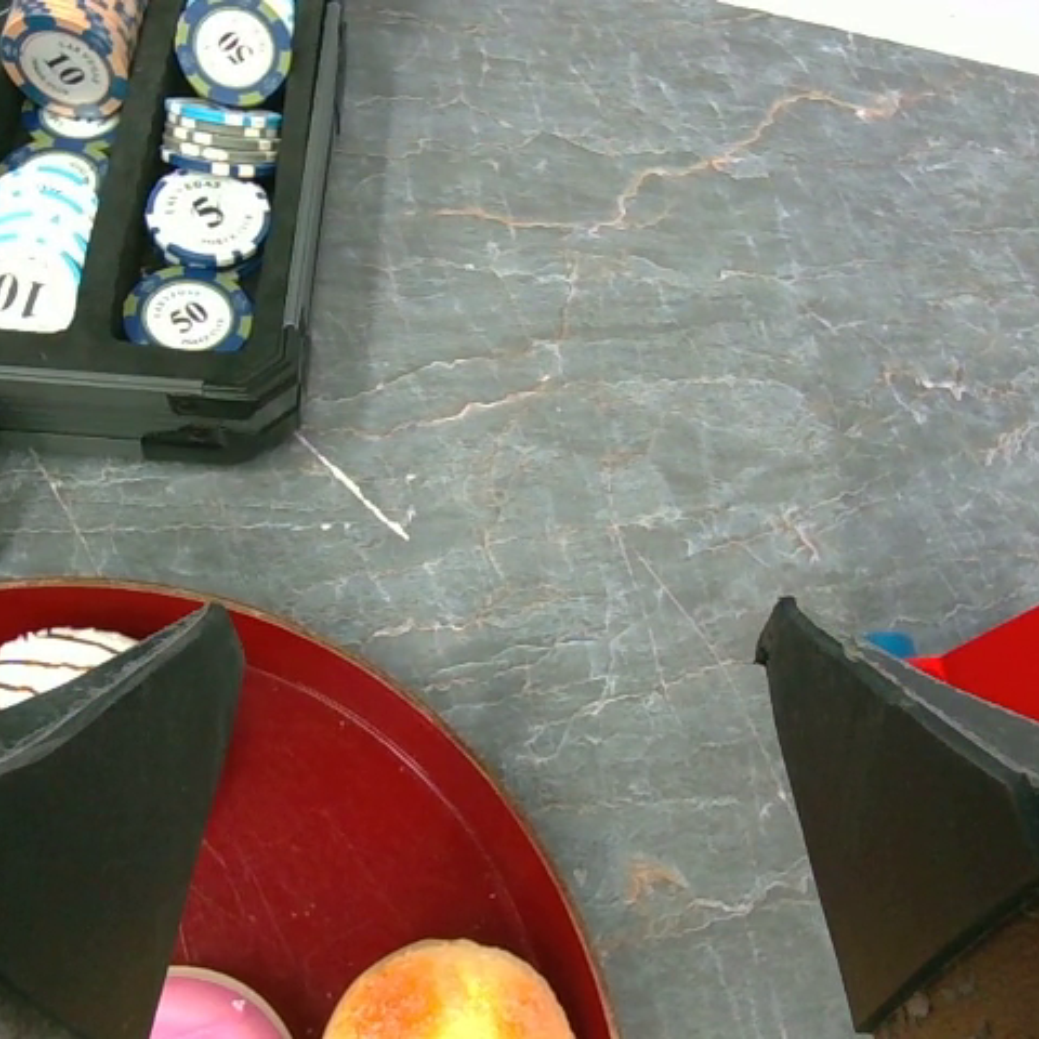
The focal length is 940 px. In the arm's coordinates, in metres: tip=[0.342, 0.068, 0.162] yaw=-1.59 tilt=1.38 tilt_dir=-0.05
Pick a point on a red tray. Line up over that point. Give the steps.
Red tray: pixel (371, 853)
Spot straight below the gripper: (421, 805)
Gap right in the picture ≈ -0.014 m
Gap up in the picture ≈ -0.013 m
Picture right, in the arm's axes = (cos(yaw), sin(yaw)) = (cos(-1.59), sin(-1.59)) = (-0.019, -1.000)
Picture up, in the arm's axes = (-sin(yaw), cos(yaw)) = (1.000, -0.019)
Move = gap right × picture right + gap up × picture up = -0.014 × (-0.019, -1.000) + (-0.013) × (1.000, -0.019) = (-0.013, 0.014) m
Target = tip + move = (0.342, 0.068) + (-0.013, 0.014) = (0.329, 0.082) m
Length of the move = √((-0.013)² + 0.014²) = 0.019 m
Already lined up (within 0.02 m)? 0.019 < 0.02, so yes
